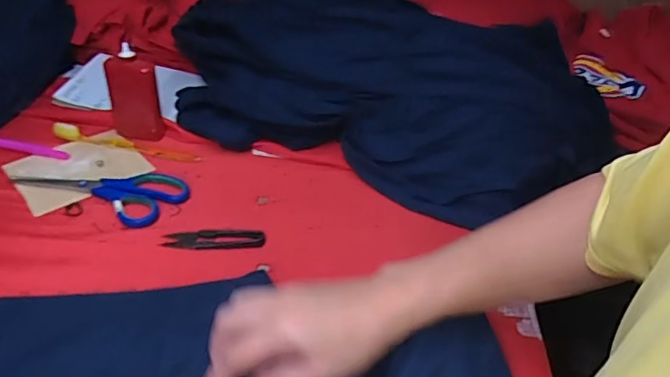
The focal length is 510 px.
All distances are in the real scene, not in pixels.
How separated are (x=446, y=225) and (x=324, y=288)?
23.1cm

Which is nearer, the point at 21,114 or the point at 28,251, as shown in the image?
the point at 28,251

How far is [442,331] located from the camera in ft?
1.226

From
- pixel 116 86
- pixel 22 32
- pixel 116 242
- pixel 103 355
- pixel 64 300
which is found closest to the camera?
pixel 103 355

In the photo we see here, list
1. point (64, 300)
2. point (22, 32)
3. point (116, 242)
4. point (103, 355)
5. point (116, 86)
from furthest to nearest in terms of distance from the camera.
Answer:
point (22, 32), point (116, 86), point (116, 242), point (64, 300), point (103, 355)

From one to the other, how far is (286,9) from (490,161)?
0.341m

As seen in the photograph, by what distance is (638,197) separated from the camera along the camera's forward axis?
30.8 centimetres

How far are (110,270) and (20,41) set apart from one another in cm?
39.5

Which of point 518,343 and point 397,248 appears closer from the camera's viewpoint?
point 518,343

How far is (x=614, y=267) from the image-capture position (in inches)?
13.58

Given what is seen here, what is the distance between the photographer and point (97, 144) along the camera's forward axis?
2.101 feet

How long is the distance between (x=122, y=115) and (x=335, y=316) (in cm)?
44.0

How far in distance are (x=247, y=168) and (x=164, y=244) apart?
0.456 ft

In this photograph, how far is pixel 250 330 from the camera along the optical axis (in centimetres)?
35.6

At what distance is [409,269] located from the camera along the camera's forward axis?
0.378 metres

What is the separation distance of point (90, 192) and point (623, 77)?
0.857 metres

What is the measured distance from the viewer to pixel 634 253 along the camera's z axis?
0.327 meters

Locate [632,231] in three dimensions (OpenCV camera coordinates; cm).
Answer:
(19.4, 2.7, 32.1)

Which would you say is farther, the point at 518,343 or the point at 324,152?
the point at 324,152

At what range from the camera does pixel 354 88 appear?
0.651m

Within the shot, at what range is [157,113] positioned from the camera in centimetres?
64.6

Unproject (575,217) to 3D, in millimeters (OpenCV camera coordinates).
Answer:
(179, 21, 369)

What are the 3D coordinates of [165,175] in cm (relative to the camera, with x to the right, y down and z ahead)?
(-19.0, -1.6, 59.8)
